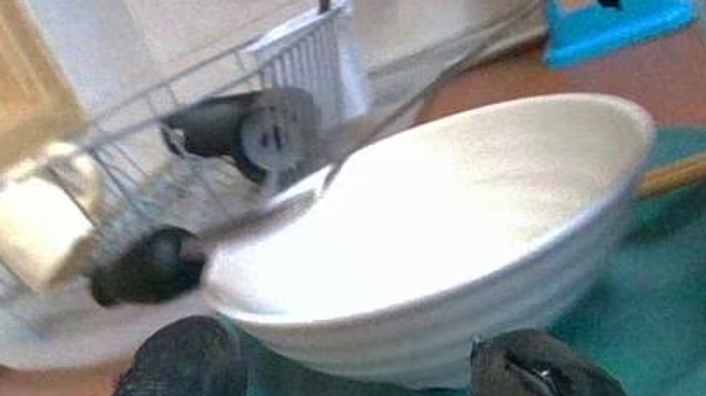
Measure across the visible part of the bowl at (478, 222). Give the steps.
Actual span ≈ 13.9 cm
Edges: (284, 355), (643, 110)
Apparent span = √((643 - 284)² + (355 - 110)²) = 435 px
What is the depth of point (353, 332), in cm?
19.5
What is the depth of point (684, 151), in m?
0.27
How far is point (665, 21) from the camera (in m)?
0.54
